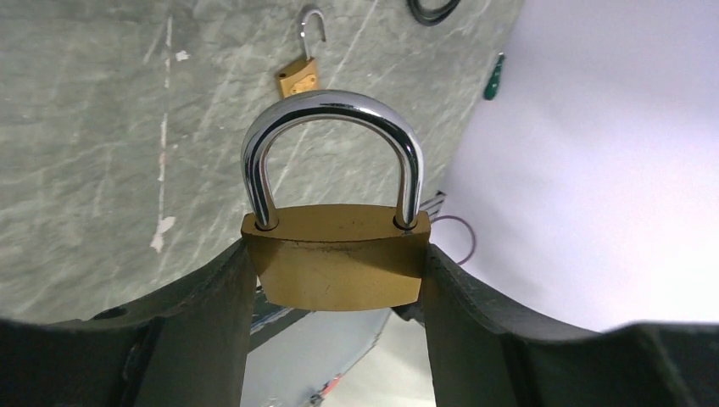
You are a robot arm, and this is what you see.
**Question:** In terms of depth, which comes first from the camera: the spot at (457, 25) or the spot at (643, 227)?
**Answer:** spot at (457, 25)

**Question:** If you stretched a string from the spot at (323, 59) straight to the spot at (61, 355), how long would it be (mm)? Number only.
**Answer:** 305

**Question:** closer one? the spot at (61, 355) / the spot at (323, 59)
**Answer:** spot at (61, 355)

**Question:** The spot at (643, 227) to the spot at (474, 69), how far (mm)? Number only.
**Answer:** 410

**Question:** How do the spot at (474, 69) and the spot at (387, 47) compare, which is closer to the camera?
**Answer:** spot at (387, 47)

